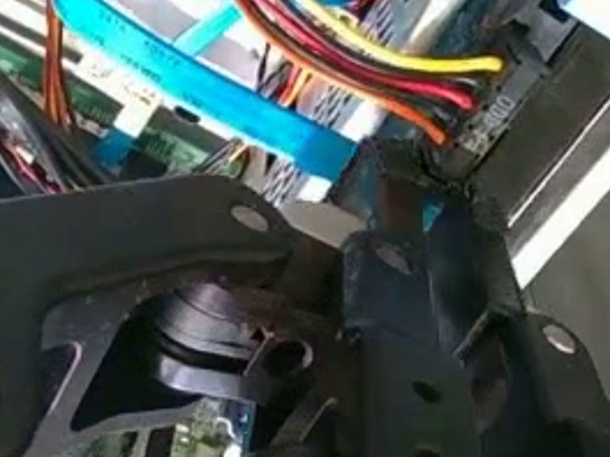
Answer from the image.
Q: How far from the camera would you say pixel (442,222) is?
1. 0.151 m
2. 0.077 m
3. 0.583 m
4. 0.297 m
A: 1.
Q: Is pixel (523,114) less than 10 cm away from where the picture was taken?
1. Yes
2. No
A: 2.
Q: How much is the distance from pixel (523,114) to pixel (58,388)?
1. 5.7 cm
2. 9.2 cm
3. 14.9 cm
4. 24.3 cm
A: 2.
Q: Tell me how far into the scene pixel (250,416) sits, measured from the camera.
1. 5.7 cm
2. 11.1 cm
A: 2.
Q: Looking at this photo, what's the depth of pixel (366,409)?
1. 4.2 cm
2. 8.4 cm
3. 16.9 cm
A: 2.
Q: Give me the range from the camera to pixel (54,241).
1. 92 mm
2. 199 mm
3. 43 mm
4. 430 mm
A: 1.
